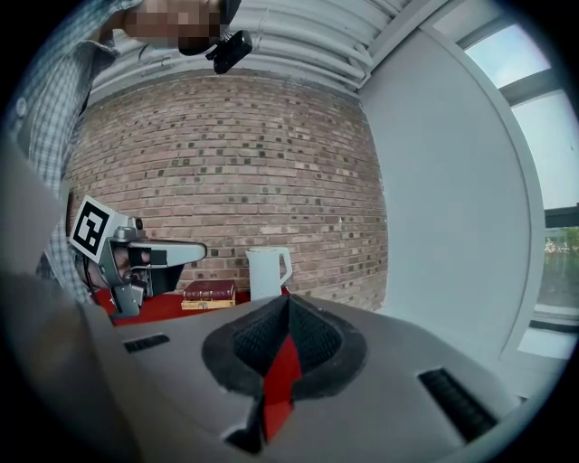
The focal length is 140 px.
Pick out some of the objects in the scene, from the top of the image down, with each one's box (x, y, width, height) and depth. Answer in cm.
white pitcher: [246, 247, 46, 53]; 58.7 cm
dark red book: [184, 280, 51, 21]; 52.8 cm
yellow book: [181, 299, 54, 11]; 47.0 cm

